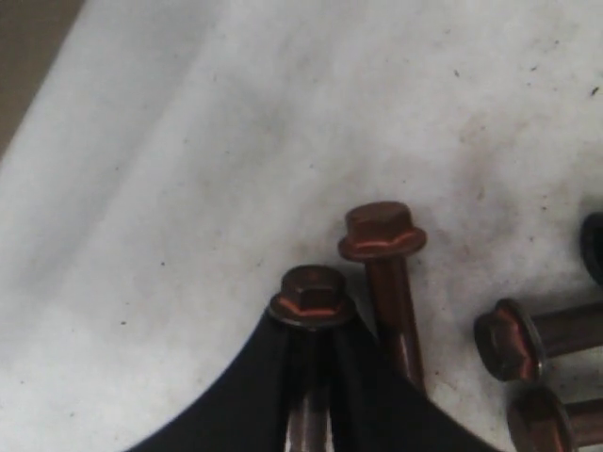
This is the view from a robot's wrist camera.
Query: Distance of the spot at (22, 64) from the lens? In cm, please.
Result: 10.4 cm.
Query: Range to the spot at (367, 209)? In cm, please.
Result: 11.1 cm.
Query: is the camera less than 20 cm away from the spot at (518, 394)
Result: Yes.
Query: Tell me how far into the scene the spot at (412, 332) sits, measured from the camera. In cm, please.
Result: 11.3 cm.
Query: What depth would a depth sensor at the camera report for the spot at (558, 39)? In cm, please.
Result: 10.7 cm.
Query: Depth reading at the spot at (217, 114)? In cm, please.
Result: 11.4 cm.
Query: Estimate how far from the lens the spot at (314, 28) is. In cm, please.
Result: 10.9 cm.
